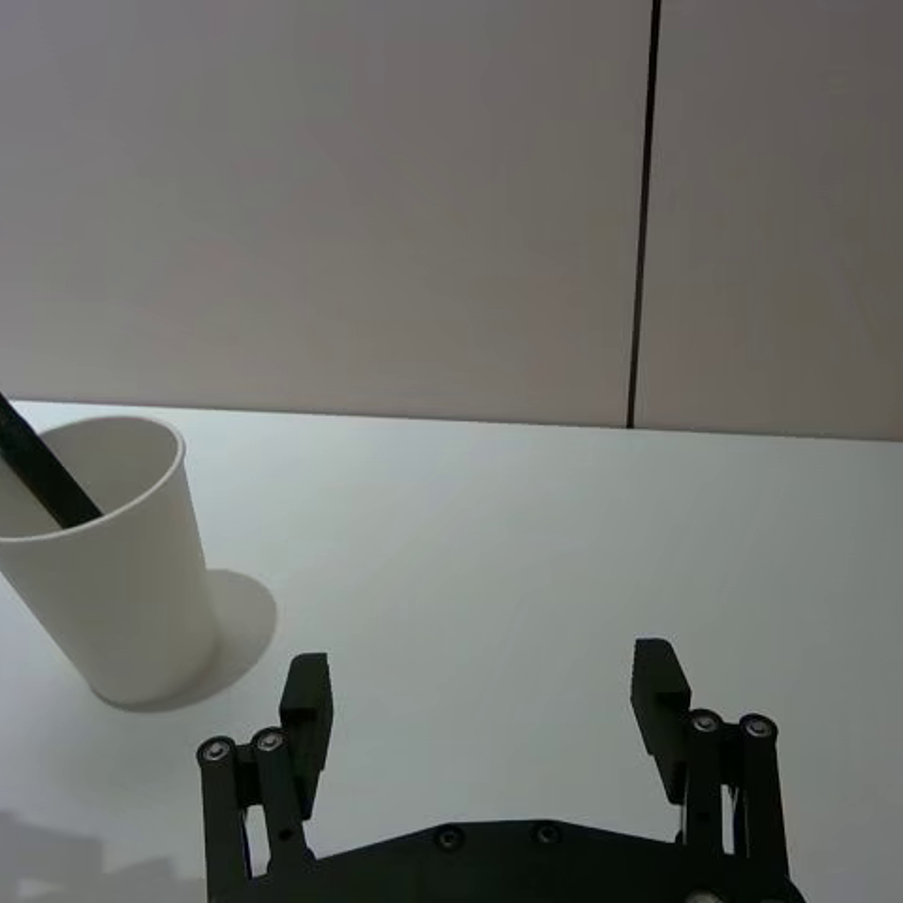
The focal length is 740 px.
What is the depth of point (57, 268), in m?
0.507
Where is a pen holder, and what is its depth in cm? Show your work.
Pixel: (110, 567)
Edge pixels: (36, 617), (189, 489)
Size in pixels = √((189 - 36)² + (617 - 489)²) = 199 px
Real size ≈ 7.9 cm
Depth = focal length × real size / size in pixels = 740 × 7.9 / 199 = 29.4 cm
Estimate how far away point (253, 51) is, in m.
0.403
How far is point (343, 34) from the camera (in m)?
0.390
